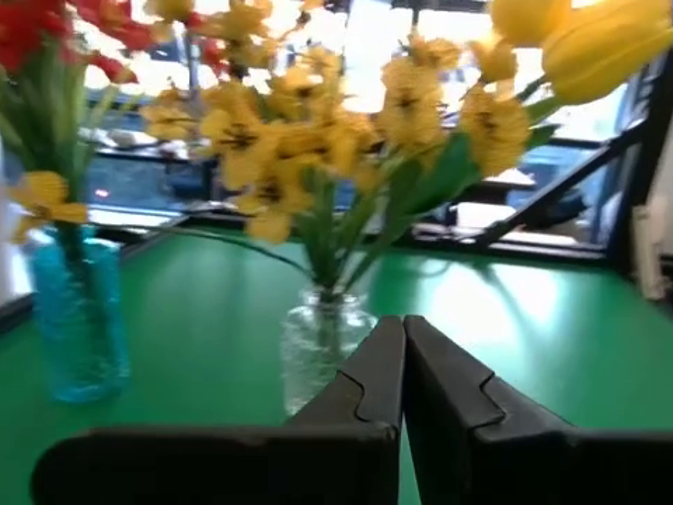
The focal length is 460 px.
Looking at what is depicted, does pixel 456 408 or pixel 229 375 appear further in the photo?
pixel 229 375

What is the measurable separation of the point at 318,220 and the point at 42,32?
0.562 feet

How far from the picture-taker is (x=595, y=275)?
0.702 meters

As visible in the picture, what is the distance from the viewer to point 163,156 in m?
2.211

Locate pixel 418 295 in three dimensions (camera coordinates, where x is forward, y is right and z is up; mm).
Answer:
(597, 109, -57)

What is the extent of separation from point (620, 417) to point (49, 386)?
0.480 m

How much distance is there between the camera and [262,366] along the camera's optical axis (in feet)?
1.396

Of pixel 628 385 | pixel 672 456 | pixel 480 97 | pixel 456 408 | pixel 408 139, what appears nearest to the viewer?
pixel 672 456

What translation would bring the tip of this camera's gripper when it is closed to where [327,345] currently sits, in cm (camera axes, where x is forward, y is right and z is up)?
(20.3, -2.2, -4.3)

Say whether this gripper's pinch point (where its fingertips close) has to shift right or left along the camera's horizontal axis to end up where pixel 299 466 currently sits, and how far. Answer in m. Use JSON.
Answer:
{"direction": "left", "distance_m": 0.019}

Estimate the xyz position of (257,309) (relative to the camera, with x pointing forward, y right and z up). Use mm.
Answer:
(534, -91, -66)

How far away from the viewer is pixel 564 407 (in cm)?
38.2

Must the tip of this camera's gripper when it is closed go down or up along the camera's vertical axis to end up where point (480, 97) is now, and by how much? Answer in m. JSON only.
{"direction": "up", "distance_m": 0.081}

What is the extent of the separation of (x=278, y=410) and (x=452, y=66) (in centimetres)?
28.6

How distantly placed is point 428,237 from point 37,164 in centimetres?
61.3

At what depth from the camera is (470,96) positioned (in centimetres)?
17.6

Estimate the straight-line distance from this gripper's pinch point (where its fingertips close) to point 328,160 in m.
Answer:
0.109

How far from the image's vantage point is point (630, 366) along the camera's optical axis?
1.469 feet

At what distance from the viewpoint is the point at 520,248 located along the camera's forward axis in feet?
2.516

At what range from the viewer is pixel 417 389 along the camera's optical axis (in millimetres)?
87

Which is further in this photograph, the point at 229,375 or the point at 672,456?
the point at 229,375

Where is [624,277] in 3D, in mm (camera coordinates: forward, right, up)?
(703, 465, -39)

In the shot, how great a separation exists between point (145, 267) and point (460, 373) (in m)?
0.632

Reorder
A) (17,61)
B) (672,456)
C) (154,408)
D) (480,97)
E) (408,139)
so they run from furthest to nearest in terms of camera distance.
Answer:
(154,408)
(17,61)
(408,139)
(480,97)
(672,456)

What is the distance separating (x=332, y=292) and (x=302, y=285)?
0.290 m

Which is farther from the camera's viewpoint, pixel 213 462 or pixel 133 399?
pixel 133 399

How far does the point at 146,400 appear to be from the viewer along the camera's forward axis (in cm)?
37.3
